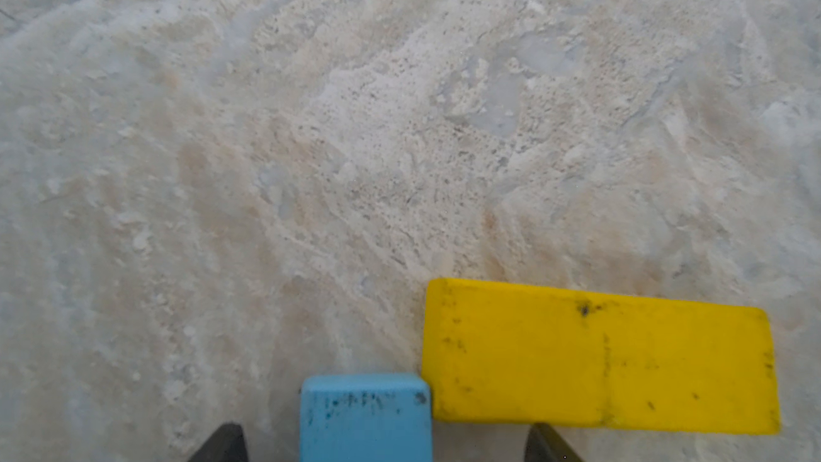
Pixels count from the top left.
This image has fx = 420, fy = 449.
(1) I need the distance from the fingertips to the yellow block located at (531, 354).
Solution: 38 mm.
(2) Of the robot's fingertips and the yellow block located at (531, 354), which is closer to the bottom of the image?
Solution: The robot's fingertips.
